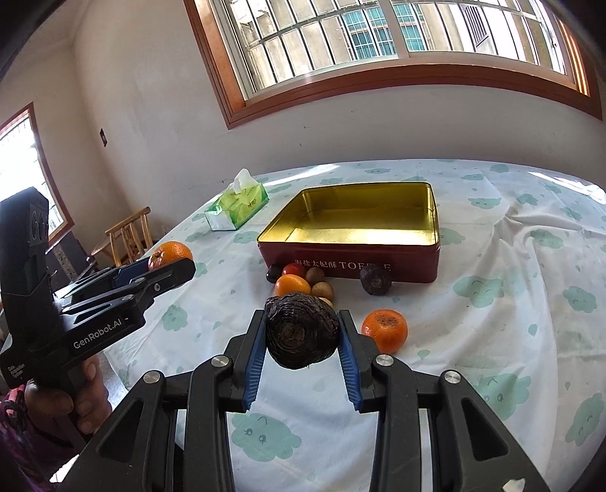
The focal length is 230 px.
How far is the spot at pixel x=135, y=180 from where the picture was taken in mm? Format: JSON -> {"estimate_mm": 1636}
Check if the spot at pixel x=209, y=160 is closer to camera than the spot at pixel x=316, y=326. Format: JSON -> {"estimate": false}
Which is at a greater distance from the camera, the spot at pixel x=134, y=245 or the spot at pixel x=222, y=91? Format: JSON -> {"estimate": "spot at pixel x=134, y=245"}
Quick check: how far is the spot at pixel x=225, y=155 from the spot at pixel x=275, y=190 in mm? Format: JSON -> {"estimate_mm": 587}
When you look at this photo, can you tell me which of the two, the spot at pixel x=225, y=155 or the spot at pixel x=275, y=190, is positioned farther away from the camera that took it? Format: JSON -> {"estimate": "spot at pixel x=225, y=155"}
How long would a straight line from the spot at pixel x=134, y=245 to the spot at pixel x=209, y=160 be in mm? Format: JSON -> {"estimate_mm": 684}
